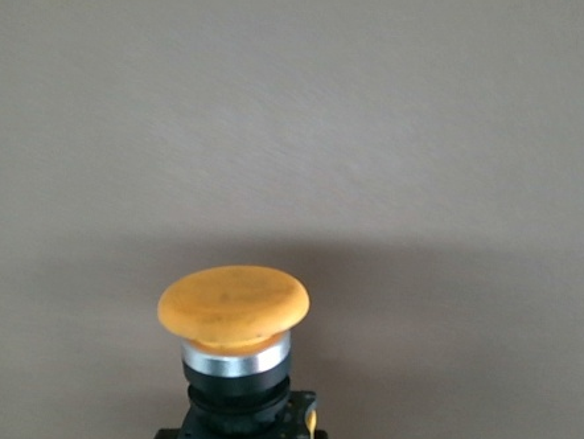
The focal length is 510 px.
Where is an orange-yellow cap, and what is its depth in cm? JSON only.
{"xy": [231, 307], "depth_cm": 13.6}
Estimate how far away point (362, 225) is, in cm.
21.2
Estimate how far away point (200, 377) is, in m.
0.14
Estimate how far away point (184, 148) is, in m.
0.21
